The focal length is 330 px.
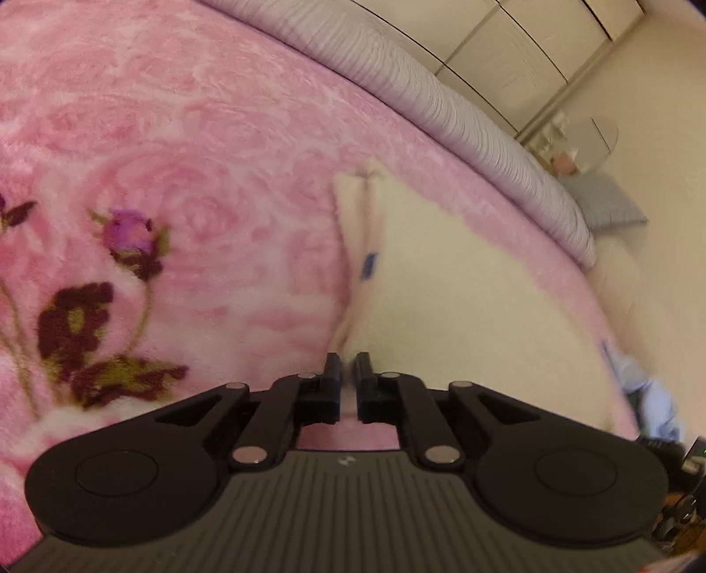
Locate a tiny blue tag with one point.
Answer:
(369,264)

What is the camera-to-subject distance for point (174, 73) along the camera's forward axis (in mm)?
283

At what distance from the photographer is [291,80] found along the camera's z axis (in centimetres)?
48.3

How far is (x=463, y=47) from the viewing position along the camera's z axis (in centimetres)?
168.4

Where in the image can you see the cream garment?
[441, 282]

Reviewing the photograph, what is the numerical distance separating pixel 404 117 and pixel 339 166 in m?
0.537

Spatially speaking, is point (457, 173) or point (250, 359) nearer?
point (250, 359)

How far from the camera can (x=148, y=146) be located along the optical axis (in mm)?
188

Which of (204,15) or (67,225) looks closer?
(67,225)

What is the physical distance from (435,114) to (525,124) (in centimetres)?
191.9

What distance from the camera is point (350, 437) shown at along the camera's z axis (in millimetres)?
144

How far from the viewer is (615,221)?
44.00 inches

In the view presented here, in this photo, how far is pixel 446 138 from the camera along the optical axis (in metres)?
0.822

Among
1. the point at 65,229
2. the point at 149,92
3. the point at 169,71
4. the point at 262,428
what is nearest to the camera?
the point at 262,428

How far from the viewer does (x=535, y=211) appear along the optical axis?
1.017m

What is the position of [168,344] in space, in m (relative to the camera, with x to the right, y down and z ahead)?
(-0.075, 0.027, 0.122)

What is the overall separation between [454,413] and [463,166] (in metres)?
0.855

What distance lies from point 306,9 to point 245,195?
731 mm

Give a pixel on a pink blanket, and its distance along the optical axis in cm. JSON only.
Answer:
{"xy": [198, 132], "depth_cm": 23.6}

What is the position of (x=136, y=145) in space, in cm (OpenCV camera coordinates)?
(-14.6, -9.4, 18.1)
